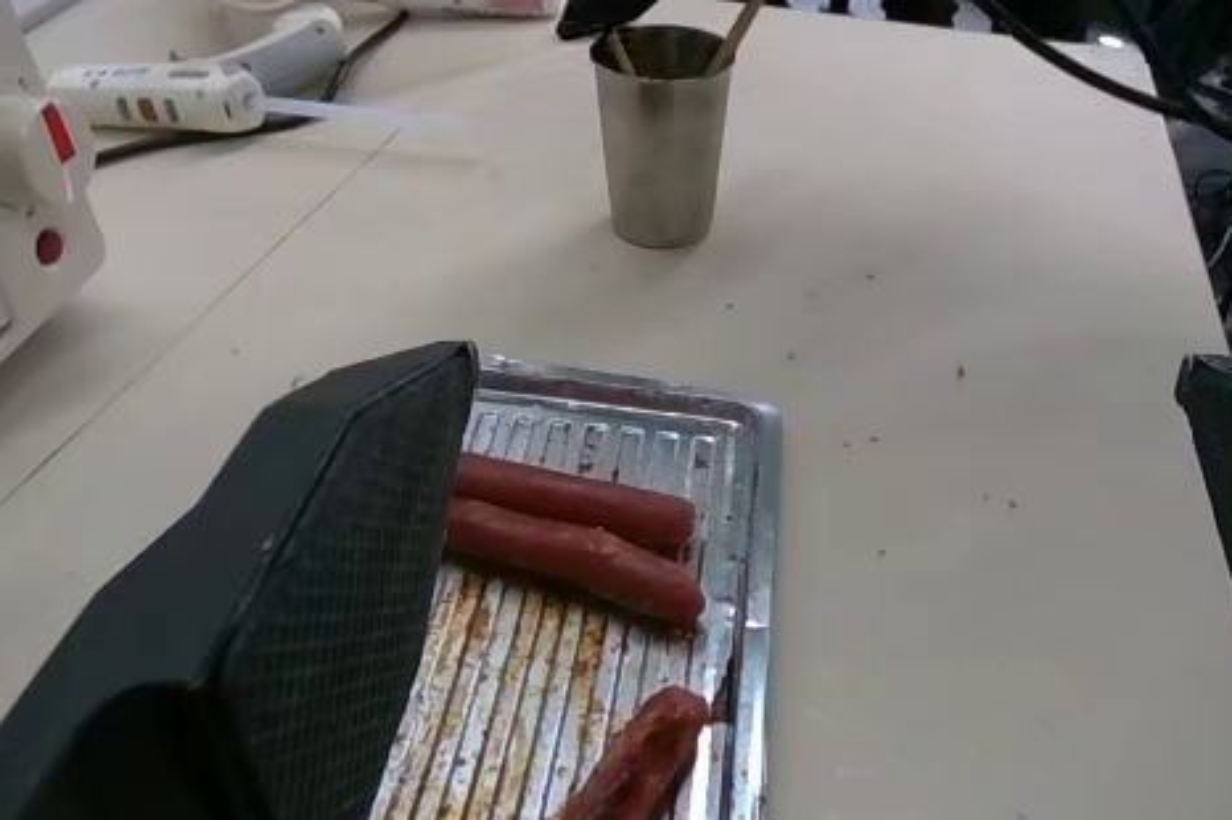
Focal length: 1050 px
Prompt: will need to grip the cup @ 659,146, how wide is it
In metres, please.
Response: Roughly 0.050 metres.

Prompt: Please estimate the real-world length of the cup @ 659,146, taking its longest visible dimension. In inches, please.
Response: It measures roughly 3.7 inches.

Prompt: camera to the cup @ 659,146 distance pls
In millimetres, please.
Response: Estimated at 425 millimetres.

